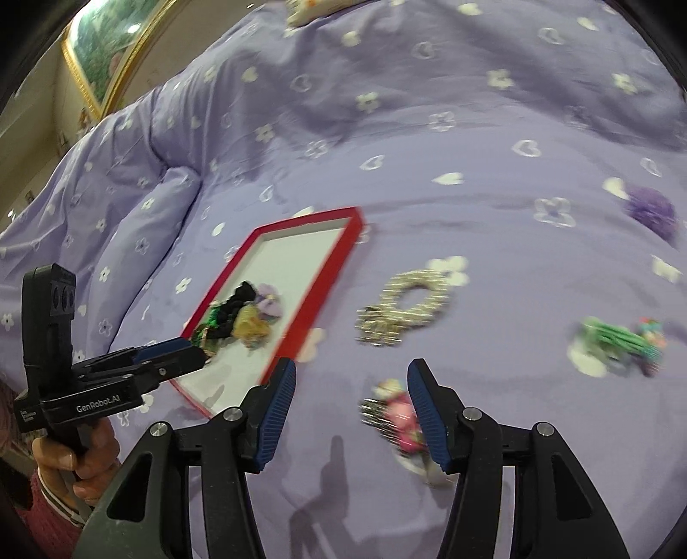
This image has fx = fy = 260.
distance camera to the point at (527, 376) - 146 millimeters
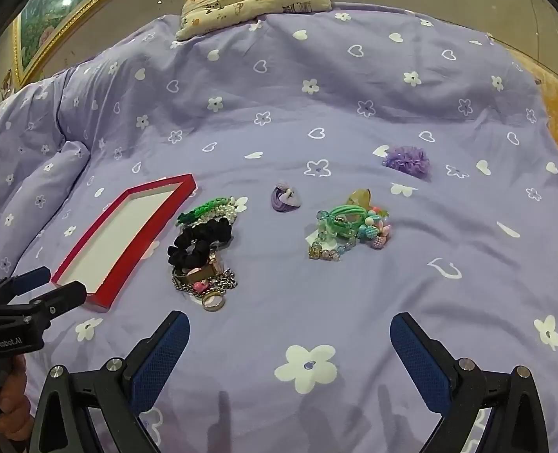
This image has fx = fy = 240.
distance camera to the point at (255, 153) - 464 millimeters
